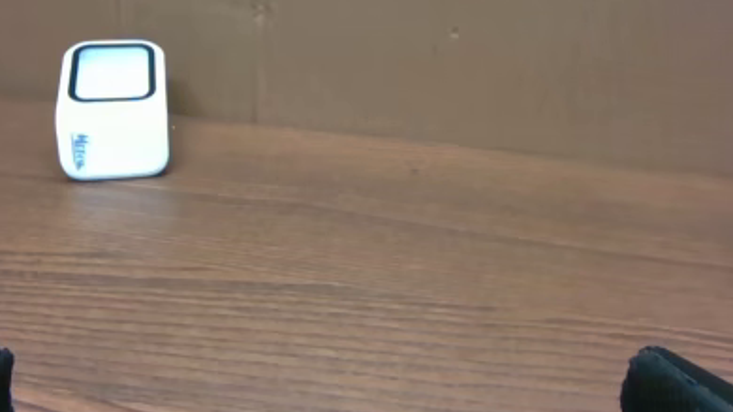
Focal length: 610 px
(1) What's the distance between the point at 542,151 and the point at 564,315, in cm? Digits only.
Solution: 25.6
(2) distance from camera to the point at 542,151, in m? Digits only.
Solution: 0.625
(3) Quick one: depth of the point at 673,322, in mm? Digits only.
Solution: 412
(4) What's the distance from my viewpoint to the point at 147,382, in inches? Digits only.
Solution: 12.9
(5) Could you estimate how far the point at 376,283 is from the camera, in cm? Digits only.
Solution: 42.0
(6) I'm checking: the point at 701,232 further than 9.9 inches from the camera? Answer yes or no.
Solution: yes
